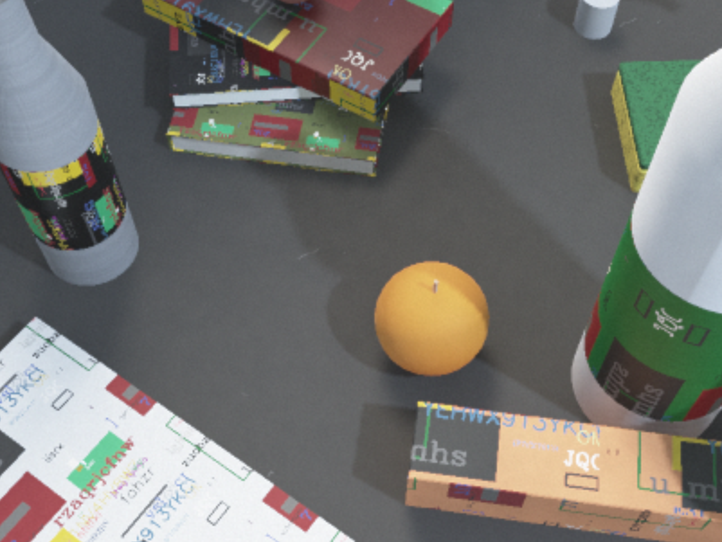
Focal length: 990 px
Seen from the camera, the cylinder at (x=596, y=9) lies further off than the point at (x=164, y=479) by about 188 mm.
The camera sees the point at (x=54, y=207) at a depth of 562 mm.
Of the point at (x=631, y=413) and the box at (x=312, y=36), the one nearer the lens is the point at (x=631, y=413).
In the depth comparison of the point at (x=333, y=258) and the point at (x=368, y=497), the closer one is the point at (x=368, y=497).
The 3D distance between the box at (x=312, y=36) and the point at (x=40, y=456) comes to 322 mm.
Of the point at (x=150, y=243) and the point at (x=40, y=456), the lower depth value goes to the point at (x=40, y=456).
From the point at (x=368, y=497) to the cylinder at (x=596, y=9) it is 394 mm.
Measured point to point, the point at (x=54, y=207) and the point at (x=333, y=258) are 177 mm apart.
